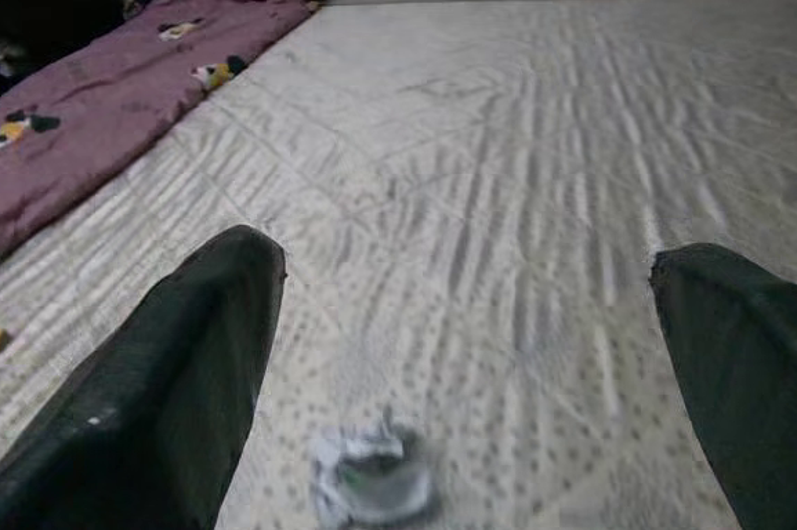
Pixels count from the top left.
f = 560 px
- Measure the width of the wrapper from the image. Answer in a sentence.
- The width of the wrapper is 81 millimetres.
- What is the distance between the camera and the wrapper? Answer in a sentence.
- Looking through the camera, the wrapper is about 351 millimetres away.
